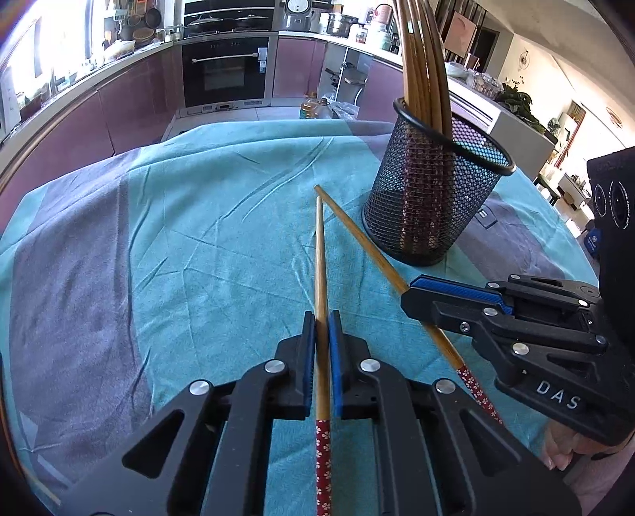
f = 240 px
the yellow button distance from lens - no yellow button in view
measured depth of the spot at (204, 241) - 15 centimeters
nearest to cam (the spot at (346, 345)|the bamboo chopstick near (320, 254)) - the spot at (346, 345)
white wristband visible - false
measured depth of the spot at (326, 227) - 17 centimeters
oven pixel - (226, 76)
